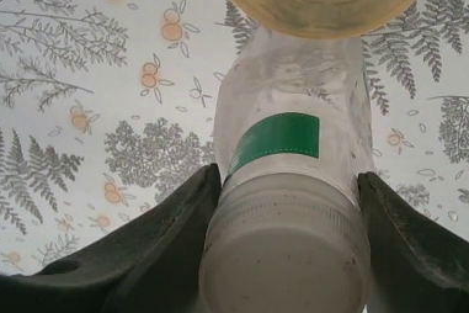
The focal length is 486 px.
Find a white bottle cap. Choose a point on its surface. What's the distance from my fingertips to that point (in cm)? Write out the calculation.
Where the fingertips would meet: at (288, 177), depth ≈ 14.9 cm
White bottle cap: at (285, 271), depth ≈ 10.9 cm
Forward = object depth − fingertip depth = 10.9 − 14.9 = -4.0 cm
Right of the fingertips ≈ 0.0 cm
Down from the fingertips ≈ 1.6 cm
Distance = √(forward² + right² + down²) = √((-4.0)² + 0.0² + 1.6²) = 4.3 cm
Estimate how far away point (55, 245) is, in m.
0.37
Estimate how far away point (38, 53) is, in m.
0.32
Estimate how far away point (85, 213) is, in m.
0.36
